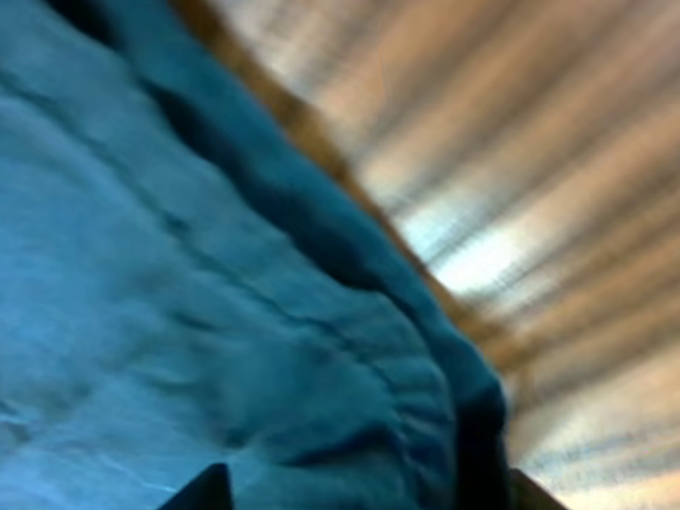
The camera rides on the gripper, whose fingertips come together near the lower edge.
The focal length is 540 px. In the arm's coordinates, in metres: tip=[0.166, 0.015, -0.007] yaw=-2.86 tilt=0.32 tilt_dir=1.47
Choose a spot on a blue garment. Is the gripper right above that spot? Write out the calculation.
Blue garment: pixel (141, 312)
Where the gripper would land: (374, 473)
Offset right in the picture ≈ -0.038 m
Offset up in the picture ≈ 0.032 m
Picture right, in the arm's axes = (cos(yaw), sin(yaw)) = (cos(-2.86), sin(-2.86)) = (-0.961, -0.278)
Picture up, in the arm's axes = (-sin(yaw), cos(yaw)) = (0.278, -0.961)
Move = offset right × picture right + offset up × picture up = -0.038 × (-0.961, -0.278) + 0.032 × (0.278, -0.961) = (0.045, -0.020) m
New position = tip + move = (0.166, 0.015) + (0.045, -0.020) = (0.211, -0.005) m
Distance to move = √(0.045² + (-0.020)²) = 0.049 m
Lined up (within 0.02 m)? 0.049 ≥ 0.02, so no
